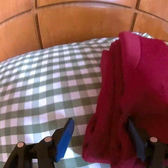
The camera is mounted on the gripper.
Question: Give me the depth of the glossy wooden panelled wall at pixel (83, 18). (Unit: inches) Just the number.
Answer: 12.1

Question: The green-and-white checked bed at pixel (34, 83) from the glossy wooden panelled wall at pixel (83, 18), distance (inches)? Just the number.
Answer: 11.1

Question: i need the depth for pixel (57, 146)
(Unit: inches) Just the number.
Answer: 2.6

